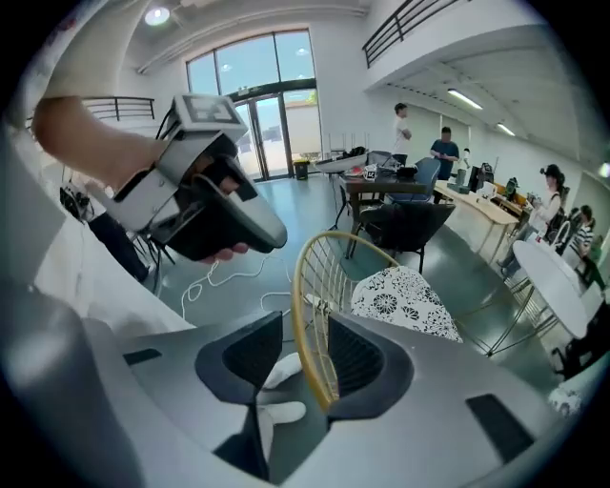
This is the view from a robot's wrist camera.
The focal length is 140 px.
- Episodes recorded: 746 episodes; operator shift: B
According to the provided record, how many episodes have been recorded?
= 746 episodes
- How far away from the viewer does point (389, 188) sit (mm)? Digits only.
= 818
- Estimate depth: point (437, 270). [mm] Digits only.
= 1019
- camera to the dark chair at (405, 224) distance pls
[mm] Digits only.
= 505
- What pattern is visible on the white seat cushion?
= A black-and-white floral pattern
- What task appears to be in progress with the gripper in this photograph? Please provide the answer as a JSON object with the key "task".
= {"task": "positioning the open gripper at the rim of a gold wire chair, possibly to grasp or move it"}
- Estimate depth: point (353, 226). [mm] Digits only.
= 1060
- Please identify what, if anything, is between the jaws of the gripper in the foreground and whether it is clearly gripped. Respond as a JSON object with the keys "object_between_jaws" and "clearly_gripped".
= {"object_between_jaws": "gold wire chair rim", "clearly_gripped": false}
